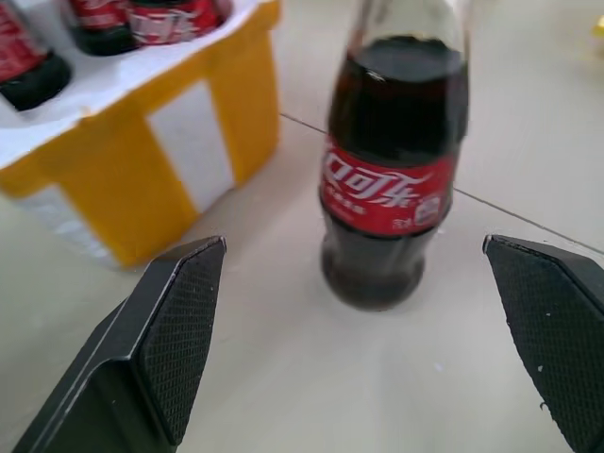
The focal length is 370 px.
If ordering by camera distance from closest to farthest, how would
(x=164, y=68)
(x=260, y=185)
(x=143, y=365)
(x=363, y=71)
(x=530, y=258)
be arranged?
(x=143, y=365) < (x=530, y=258) < (x=363, y=71) < (x=164, y=68) < (x=260, y=185)

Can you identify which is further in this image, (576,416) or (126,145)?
(126,145)

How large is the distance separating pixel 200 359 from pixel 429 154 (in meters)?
0.091

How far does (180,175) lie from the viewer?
21.1 centimetres

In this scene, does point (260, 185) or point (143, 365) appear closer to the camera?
point (143, 365)

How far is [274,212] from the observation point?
10.20 inches

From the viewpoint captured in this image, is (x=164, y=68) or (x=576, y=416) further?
(x=164, y=68)

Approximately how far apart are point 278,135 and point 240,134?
44 mm

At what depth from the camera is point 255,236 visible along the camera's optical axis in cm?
24.9

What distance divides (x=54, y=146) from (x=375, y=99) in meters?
0.127

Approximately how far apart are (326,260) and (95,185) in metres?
0.130

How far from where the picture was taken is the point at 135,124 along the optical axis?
171 mm

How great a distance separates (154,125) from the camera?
180mm

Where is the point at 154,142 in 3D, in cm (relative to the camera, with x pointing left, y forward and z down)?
(7.2, 18.5, -4.2)

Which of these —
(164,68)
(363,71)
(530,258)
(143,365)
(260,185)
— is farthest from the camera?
(260,185)

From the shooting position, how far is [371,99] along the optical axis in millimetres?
113

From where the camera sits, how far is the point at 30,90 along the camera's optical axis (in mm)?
217

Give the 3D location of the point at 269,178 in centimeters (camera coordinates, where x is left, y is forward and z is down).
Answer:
(2.1, 27.6, -3.5)

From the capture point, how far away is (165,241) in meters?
0.232

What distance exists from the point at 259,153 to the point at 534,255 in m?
0.205

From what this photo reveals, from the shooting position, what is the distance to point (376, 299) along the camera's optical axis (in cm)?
19.7

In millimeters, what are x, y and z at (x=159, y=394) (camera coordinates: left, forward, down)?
(23, 62, 28)

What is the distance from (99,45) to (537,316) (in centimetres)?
28.0
